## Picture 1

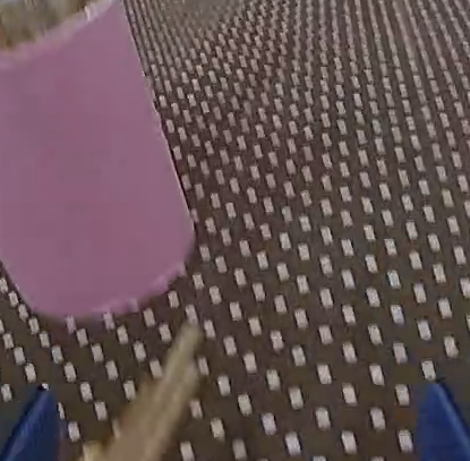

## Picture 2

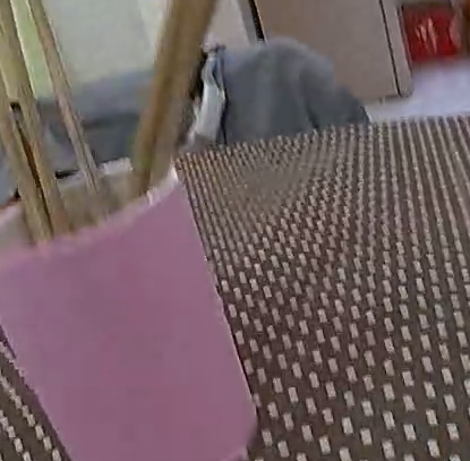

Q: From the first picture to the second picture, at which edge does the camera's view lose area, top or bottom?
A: Bottom
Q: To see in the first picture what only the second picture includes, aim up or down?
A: Up
